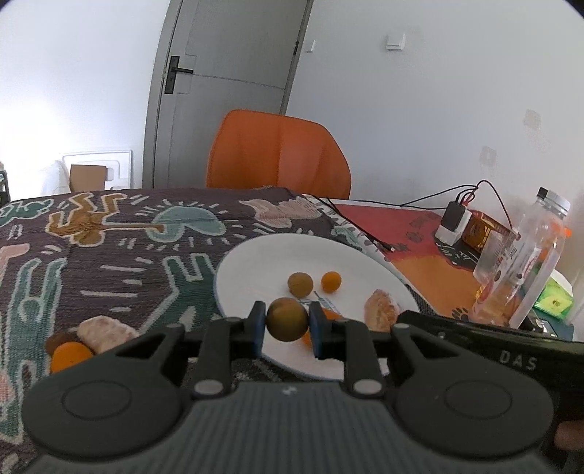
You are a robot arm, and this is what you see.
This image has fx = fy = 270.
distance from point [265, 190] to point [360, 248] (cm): 26
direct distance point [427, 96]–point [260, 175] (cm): 69
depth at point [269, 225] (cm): 42
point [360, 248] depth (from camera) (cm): 41
